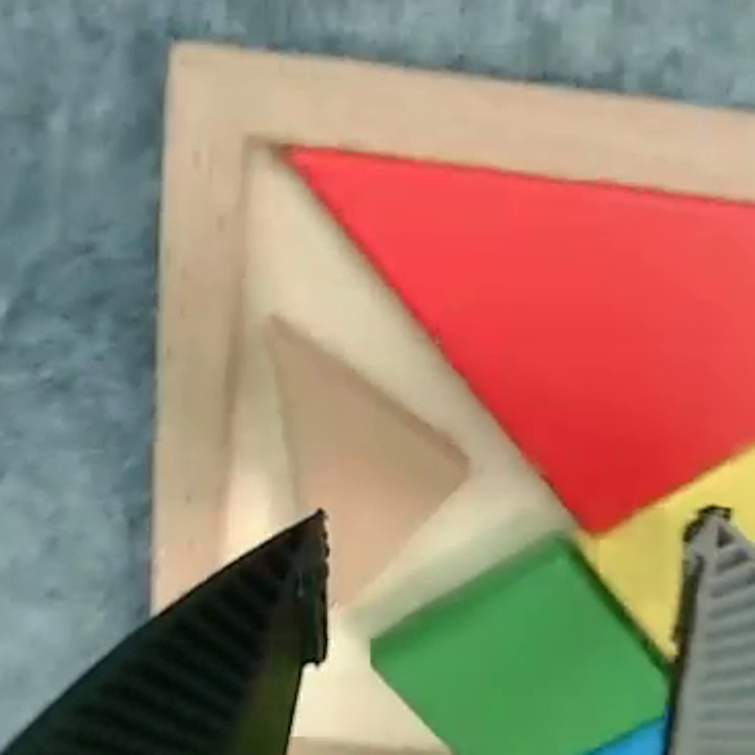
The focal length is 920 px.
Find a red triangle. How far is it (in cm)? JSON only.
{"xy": [639, 336], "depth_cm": 11.8}
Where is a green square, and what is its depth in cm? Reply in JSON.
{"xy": [522, 668], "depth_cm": 14.1}
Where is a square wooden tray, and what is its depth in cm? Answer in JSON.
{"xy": [201, 328], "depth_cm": 12.1}
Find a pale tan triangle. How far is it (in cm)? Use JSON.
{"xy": [361, 453], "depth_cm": 13.2}
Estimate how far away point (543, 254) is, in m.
0.115
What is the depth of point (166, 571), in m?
0.137
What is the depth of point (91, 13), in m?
0.113
